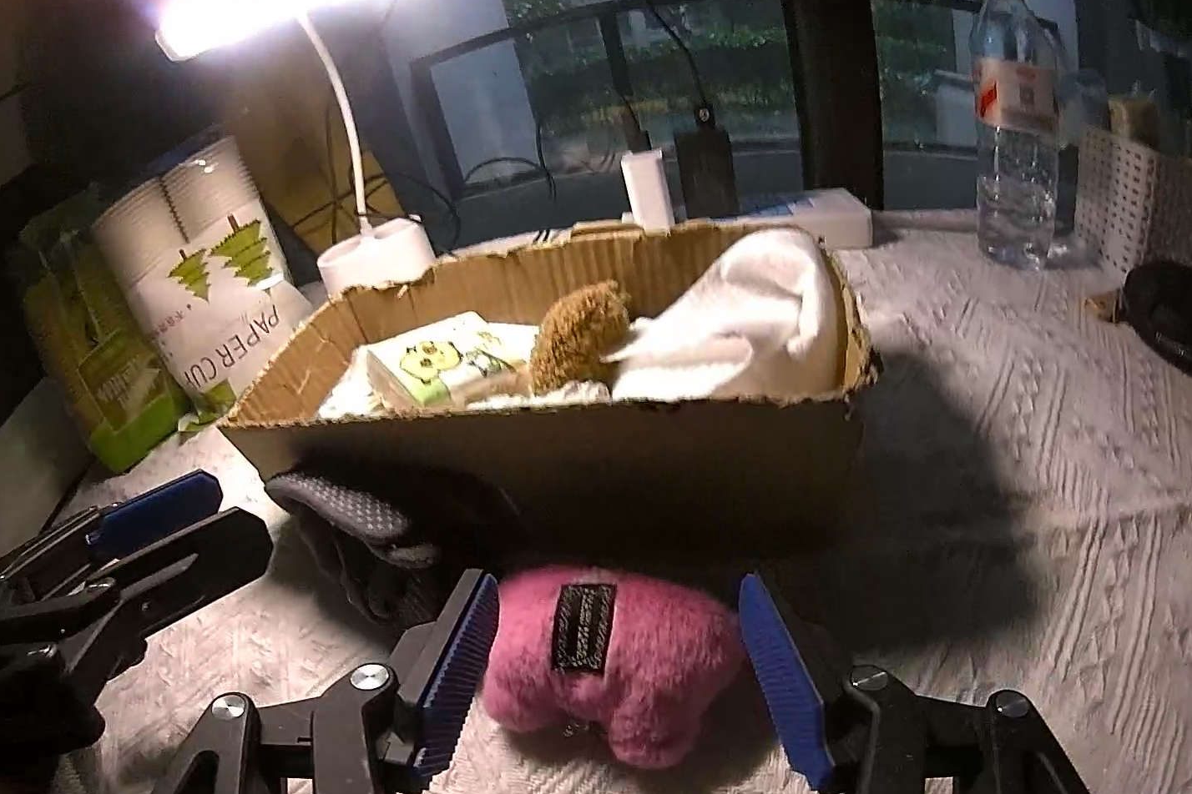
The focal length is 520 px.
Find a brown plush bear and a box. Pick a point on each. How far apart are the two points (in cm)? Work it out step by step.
Brown plush bear: pixel (586, 324), depth ≈ 17.9 cm
Box: pixel (720, 478), depth ≈ 14.4 cm
Difference in the image plane ≈ 6.6 cm
Depth difference = 17.9 - 14.4 = 3.5 cm
Distance = sqrt(difference in the image plane^2 + depth difference^2) = sqrt(6.6^2 + 3.5^2) = 7.5 cm
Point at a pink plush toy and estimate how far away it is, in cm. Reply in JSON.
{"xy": [633, 655], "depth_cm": 11.9}
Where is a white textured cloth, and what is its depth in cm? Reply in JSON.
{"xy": [753, 327], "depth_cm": 15.4}
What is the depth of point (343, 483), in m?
0.17
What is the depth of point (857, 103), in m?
0.35
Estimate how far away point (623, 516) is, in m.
0.17
